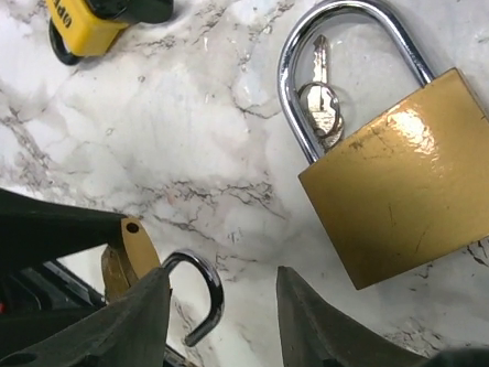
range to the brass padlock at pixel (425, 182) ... 136 millimeters
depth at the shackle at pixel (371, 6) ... 152 millimeters
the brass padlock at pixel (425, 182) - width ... 63 millimeters
